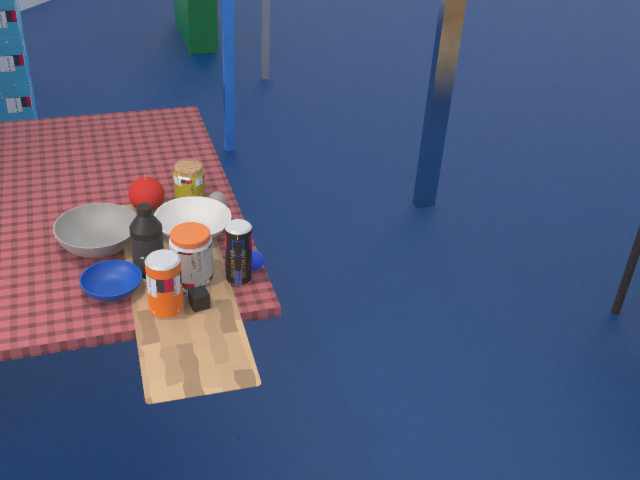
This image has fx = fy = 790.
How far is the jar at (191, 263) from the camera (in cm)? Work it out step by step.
Real size ≈ 13.1 cm
Edge pixels: (191, 222), (191, 287)
Apparent size = 287 - 222 = 65 px
Distance = focal length * real size / apparent size = 790 * 13.1 / 65 = 159.2 cm
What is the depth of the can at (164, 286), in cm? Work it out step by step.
Real size ≈ 13.2 cm
Edge pixels: (162, 250), (166, 318)
Apparent size = sqrt((166 - 162)^2 + (318 - 250)^2) = 68 px
Distance = focal length * real size / apparent size = 790 * 13.2 / 68 = 153.4 cm
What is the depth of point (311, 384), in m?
2.269
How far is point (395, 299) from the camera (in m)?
2.613
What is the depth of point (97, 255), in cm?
162.5
